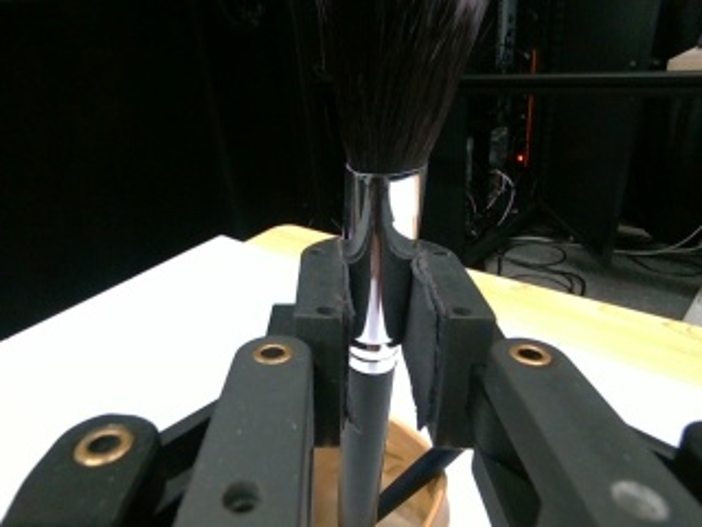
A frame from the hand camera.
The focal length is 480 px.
Q1. Can you see whether the spot at pixel (529, 124) or the black makeup brush at (378, 253) is farther from the camera?
A1. spot at pixel (529, 124)

Q2. Can you see whether the spot at pixel (9, 262) or the spot at pixel (641, 334) is farther from the camera?
A2. spot at pixel (9, 262)

Q3. Can you see whether the spot at pixel (400, 170) or the spot at pixel (525, 253) is farther from the camera?
A3. spot at pixel (525, 253)

Q4. Can you see whether the spot at pixel (477, 427) or the spot at pixel (62, 108) is farther from the camera?
A4. spot at pixel (62, 108)

Q5. Calculate the distance from the black makeup brush at (378, 253) to the spot at pixel (641, 334). [cm] Just the number.
A5. 35.0

Q6. Distance between the spot at pixel (477, 427) and the spot at pixel (400, 170) please
[cm] Just the number.
A6. 4.3

